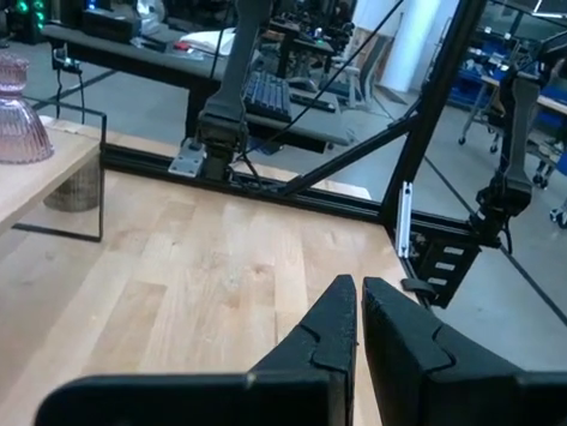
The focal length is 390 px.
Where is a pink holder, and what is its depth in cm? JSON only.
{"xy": [8, 139], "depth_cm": 36.3}
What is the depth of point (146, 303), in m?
0.46
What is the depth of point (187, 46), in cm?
106.7
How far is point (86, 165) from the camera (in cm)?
55.1
